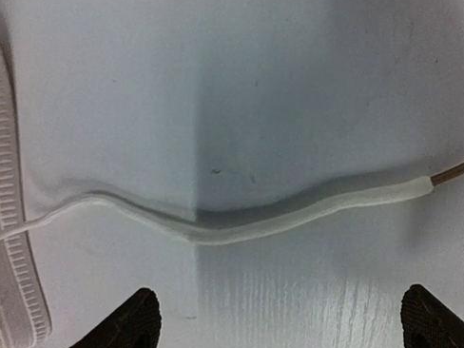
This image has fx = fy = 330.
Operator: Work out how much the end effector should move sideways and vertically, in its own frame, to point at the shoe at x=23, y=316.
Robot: Left 17.8cm, down 8.8cm.
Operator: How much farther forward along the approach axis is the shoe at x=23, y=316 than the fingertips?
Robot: Approx. 2.2cm.
